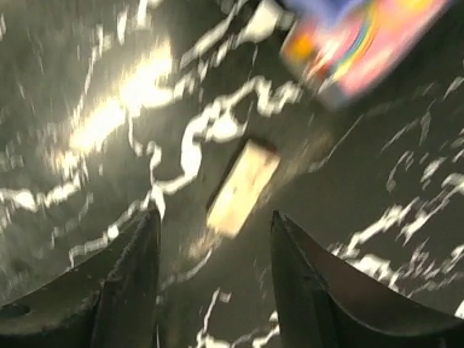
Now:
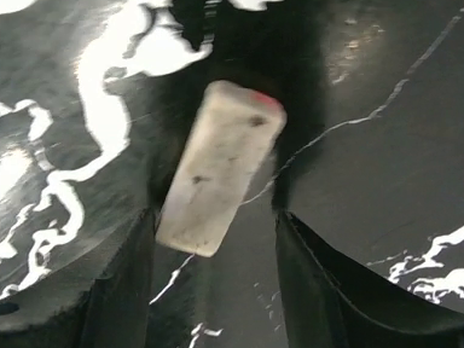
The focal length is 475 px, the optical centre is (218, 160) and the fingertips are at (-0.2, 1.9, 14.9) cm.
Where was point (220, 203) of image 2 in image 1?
[244, 205]
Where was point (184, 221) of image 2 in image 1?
[224, 213]
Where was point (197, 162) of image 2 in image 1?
[235, 182]
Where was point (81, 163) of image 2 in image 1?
[171, 179]
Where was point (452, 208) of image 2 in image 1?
[359, 218]
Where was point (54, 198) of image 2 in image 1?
[153, 201]
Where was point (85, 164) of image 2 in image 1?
[173, 180]
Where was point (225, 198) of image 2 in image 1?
[246, 202]
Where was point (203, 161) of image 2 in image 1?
[238, 181]
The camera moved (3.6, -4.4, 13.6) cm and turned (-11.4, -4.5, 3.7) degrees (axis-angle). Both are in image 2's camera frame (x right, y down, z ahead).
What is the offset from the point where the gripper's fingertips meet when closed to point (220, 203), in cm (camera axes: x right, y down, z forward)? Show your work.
In image 1: (244, 205)
Lens distortion: small
With the camera's turn undone = (244, 205) rotated by (11.4, 4.5, -3.7) degrees = (282, 107)
Shift in y = 107 - 203 = -96 px
Pixels from centre = 107 - 160 = -53 px
Depth = (focal length · move down - pixels from centre · move ahead) / shift = (475 · (-4.4) - (-53) · 13.6) / (-96) = (-2090 - (-720.8)) / (-96) = -1369.2 / (-96) = 14.3 cm
Right of the camera = (x - centre x) · depth / focal length = (220 - 218) · 14.3 / 475 = 0.1 cm
Down from the camera = (y - centre y) · depth / focal length = (203 - 160) · 14.3 / 475 = 1.3 cm
From the fingertips = (right, down, depth) - fingertips = (0.1, 1.3, 14.3) - (-0.2, 1.9, 14.9) = (0.3, -0.6, -0.6) cm
Between the fingers? yes
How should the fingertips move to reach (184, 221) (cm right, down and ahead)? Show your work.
In image 1: (224, 213)
Lens distortion: small
With the camera's turn undone = (224, 213) rotated by (11.4, 4.5, -3.7) degrees = (262, 116)
Shift in y = 116 - 221 = -105 px
Pixels from centre = 116 - 160 = -44 px
Depth = (focal length · move down - pixels from centre · move ahead) / shift = (475 · (-4.4) - (-44) · 13.6) / (-105) = (-2090 - (-598.4)) / (-105) = -1491.6 / (-105) = 14.2 cm
Right of the camera = (x - centre x) · depth / focal length = (184 - 218) · 14.2 / 475 = -1.0 cm
Down from the camera = (y - centre y) · depth / focal length = (221 - 160) · 14.2 / 475 = 1.8 cm
From the fingertips = (right, down, depth) - fingertips = (-1.0, 1.8, 14.2) - (-0.2, 1.9, 14.9) = (-0.8, -0.1, -0.7) cm
Between the fingers? yes
